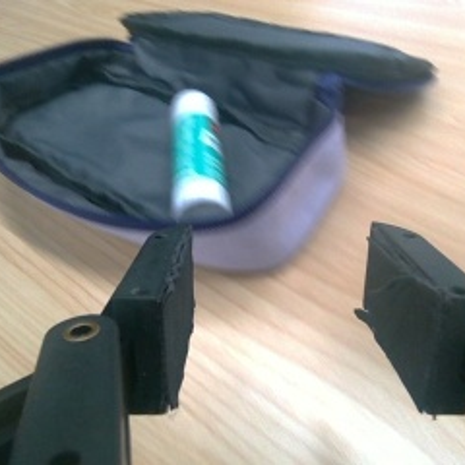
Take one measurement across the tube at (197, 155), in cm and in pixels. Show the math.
Actual span ≈ 2.4 cm
Edges: (173, 155), (223, 155)
Span in the image = 223 − 173 = 50 px
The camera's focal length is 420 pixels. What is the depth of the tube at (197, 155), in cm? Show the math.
Distance = focal length × actual span ÷ span in the image = 420 × 2.4 ÷ 50 = 20.2 cm
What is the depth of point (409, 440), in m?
0.139
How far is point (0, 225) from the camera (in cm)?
22.7
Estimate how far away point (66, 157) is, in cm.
24.3
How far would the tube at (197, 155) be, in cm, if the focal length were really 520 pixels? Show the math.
Distance = focal length × actual span ÷ span in the image = 520 × 2.4 ÷ 50 = 25.0 cm
